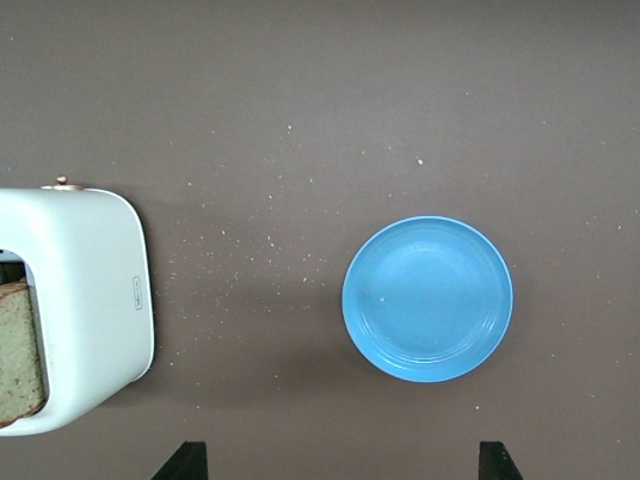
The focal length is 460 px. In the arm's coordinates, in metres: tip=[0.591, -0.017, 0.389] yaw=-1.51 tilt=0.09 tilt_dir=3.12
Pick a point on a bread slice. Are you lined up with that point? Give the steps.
Bread slice: pixel (16, 380)
Where the gripper would land: (367, 270)
Offset right in the picture ~ -0.289 m
Offset up in the picture ~ -0.055 m
Picture right, in the arm's axes = (cos(yaw), sin(yaw)) = (cos(-1.51), sin(-1.51)) = (0.061, -0.998)
Picture up, in the arm's axes = (-sin(yaw), cos(yaw)) = (0.998, 0.061)
Move = offset right * picture right + offset up * picture up = -0.289 * (0.061, -0.998) + (-0.055) * (0.998, 0.061) = (-0.073, 0.285) m
Target = tip + move = (0.591, -0.017) + (-0.073, 0.285) = (0.518, 0.268) m
Distance to move = sqrt((-0.073)**2 + 0.285**2) = 0.294 m
Lined up (within 0.02 m)? 0.294 >= 0.02, so no
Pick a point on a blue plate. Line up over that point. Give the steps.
Blue plate: pixel (426, 284)
Where the gripper would land: (367, 270)
Offset right in the picture ~ 0.070 m
Offset up in the picture ~ -0.019 m
Picture right, in the arm's axes = (cos(yaw), sin(yaw)) = (cos(-1.51), sin(-1.51)) = (0.061, -0.998)
Picture up, in the arm's axes = (-sin(yaw), cos(yaw)) = (0.998, 0.061)
Move = offset right * picture right + offset up * picture up = 0.070 * (0.061, -0.998) + (-0.019) * (0.998, 0.061) = (-0.015, -0.071) m
Target = tip + move = (0.591, -0.017) + (-0.015, -0.071) = (0.576, -0.088) m
Distance to move = sqrt((-0.015)**2 + (-0.071)**2) = 0.073 m
Already lined up (within 0.02 m)? 0.073 >= 0.02, so no
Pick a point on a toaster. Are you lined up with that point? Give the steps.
Toaster: pixel (77, 237)
Where the gripper would land: (367, 270)
Offset right in the picture ~ -0.261 m
Offset up in the picture ~ 0.057 m
Picture right, in the arm's axes = (cos(yaw), sin(yaw)) = (cos(-1.51), sin(-1.51)) = (0.061, -0.998)
Picture up, in the arm's axes = (-sin(yaw), cos(yaw)) = (0.998, 0.061)
Move = offset right * picture right + offset up * picture up = -0.261 * (0.061, -0.998) + 0.057 * (0.998, 0.061) = (0.041, 0.264) m
Target = tip + move = (0.591, -0.017) + (0.041, 0.264) = (0.632, 0.247) m
Distance to move = sqrt(0.041**2 + 0.264**2) = 0.267 m
Lined up (within 0.02 m)? 0.267 >= 0.02, so no
